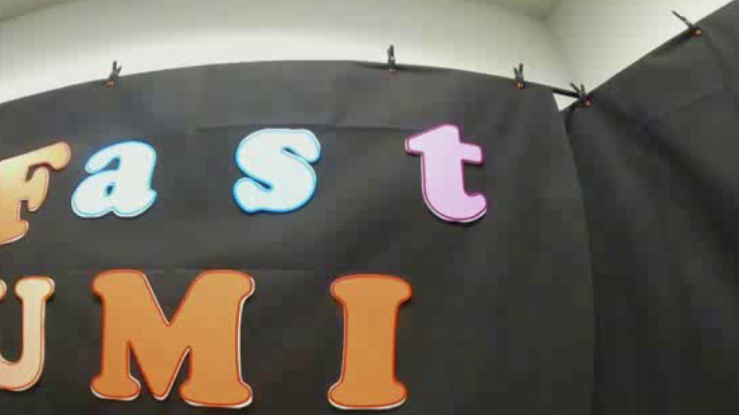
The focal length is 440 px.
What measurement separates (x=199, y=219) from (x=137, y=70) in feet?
2.530

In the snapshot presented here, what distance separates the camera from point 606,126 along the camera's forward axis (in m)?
1.065

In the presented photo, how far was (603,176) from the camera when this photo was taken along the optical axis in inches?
40.71

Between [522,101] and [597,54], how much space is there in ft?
1.378

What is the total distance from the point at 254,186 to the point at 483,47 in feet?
3.200

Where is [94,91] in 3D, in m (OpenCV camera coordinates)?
(-0.779, -0.461, 1.078)

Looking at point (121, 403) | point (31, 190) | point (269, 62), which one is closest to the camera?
point (121, 403)

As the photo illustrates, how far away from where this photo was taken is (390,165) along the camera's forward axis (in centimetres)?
101.6

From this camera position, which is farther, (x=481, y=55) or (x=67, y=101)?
(x=481, y=55)

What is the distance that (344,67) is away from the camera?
1170mm

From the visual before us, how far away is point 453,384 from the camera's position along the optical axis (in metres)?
0.803

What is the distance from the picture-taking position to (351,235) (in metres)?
0.923

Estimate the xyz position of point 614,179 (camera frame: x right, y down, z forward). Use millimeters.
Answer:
(628, -128, 997)

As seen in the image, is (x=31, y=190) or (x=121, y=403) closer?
(x=121, y=403)

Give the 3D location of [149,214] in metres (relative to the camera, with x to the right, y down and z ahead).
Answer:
(-0.491, -0.007, 0.898)

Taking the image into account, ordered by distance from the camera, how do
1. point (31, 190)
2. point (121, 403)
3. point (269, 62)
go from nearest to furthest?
1. point (121, 403)
2. point (31, 190)
3. point (269, 62)

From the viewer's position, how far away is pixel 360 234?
3.042 ft

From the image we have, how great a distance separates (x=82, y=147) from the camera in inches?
38.18

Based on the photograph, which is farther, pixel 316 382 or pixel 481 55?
pixel 481 55

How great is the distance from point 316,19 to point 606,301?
1.309 meters

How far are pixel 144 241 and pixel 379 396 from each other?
2.094 ft

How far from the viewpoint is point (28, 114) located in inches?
40.58

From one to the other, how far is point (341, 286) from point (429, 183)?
0.345 m
